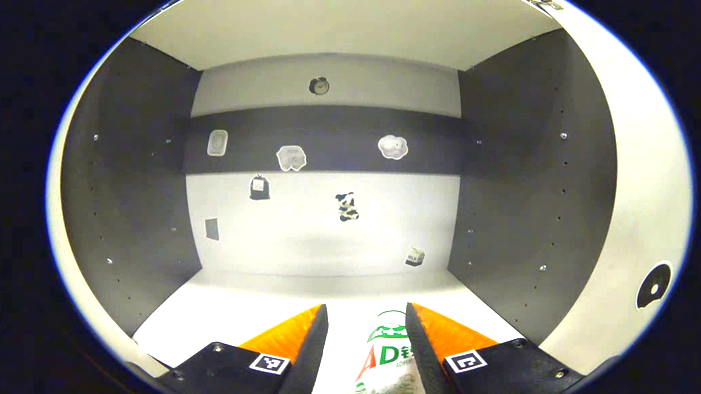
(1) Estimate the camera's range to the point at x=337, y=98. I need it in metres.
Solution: ~0.326 m.
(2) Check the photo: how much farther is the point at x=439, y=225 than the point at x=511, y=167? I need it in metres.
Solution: ~0.147 m.
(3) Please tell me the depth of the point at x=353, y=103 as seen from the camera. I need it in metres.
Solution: ~0.328 m.
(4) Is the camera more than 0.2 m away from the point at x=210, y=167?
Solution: Yes.
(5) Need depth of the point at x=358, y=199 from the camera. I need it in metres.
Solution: ~0.356 m.
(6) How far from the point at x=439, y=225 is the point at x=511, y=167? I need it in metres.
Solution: ~0.188 m.
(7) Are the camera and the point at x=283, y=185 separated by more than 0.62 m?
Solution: No.
